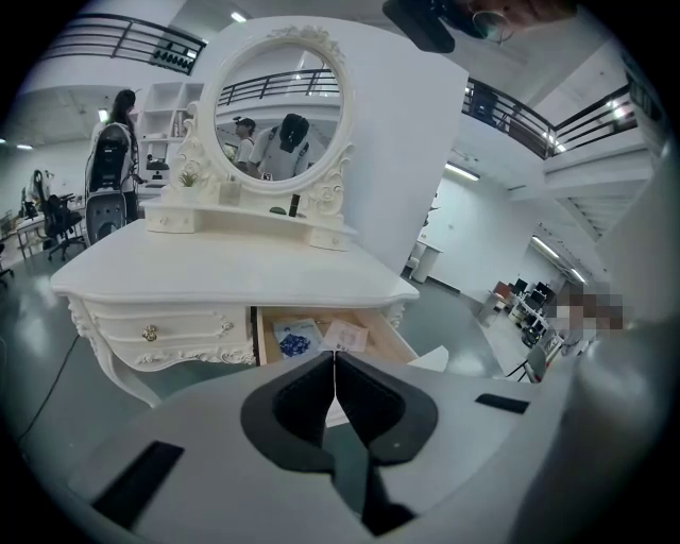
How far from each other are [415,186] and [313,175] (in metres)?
0.576

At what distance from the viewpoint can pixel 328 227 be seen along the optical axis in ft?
1.812

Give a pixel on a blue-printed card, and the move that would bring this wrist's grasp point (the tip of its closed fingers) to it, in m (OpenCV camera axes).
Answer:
(298, 340), offset (-0.099, 0.109, 0.247)

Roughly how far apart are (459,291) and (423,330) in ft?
8.310

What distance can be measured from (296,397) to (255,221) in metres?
0.554

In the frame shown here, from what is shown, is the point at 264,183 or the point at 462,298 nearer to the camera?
the point at 264,183

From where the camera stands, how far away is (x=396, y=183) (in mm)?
775

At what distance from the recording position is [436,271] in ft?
11.329

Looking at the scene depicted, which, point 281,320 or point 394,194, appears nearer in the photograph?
point 281,320

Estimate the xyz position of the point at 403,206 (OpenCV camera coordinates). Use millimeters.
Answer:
(370, -363, 817)

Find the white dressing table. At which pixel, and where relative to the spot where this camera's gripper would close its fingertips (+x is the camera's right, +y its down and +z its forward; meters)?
[235,271], offset (-0.224, -0.054, 0.201)

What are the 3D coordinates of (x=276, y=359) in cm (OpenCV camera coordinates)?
(-12.3, 18.1, 29.5)

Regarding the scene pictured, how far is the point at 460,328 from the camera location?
2.026 m

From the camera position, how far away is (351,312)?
1.679 ft

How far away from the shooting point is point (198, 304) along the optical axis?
23.0cm

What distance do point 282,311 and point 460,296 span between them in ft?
14.070

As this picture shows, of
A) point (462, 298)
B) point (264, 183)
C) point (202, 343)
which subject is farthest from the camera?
point (462, 298)

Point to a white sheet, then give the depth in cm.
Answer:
(346, 338), 41.0 cm

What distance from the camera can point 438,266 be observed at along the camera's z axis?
11.170ft

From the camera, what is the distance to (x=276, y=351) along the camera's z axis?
314 mm
